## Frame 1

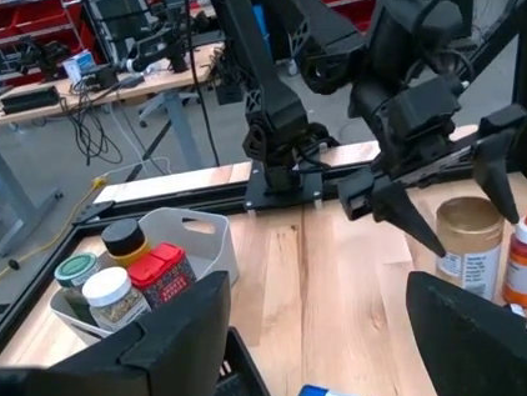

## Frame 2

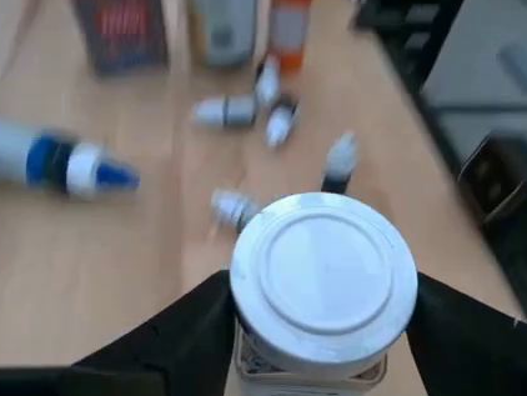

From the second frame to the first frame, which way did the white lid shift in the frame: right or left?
Left
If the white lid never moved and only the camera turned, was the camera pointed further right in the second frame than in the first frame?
No
